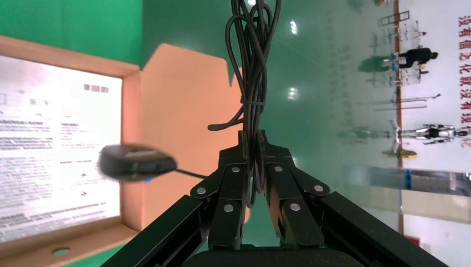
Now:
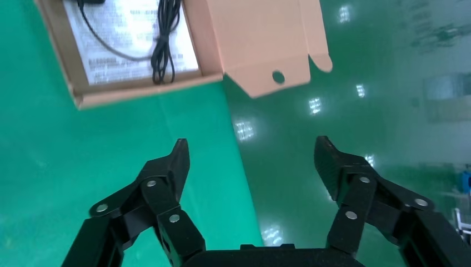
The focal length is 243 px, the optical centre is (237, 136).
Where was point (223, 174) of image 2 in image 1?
out of view
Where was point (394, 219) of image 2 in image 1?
on the gripper
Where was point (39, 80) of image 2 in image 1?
out of view
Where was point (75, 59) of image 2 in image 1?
out of view
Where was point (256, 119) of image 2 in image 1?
hidden
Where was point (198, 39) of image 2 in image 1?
[123, 186]
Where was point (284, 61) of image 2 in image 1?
hidden
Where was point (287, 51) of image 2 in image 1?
hidden
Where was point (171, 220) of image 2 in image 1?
on the gripper
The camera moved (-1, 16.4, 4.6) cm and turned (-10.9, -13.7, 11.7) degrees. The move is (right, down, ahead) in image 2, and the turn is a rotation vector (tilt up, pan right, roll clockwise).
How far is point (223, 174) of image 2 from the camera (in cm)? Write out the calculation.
Same point in image 1: out of view, so can't triangulate
Depth by eye ≈ 38.5 cm
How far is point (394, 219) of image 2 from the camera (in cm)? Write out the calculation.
Same point in image 1: it moves with the camera, so can't triangulate
Depth by eye ≈ 9.9 cm
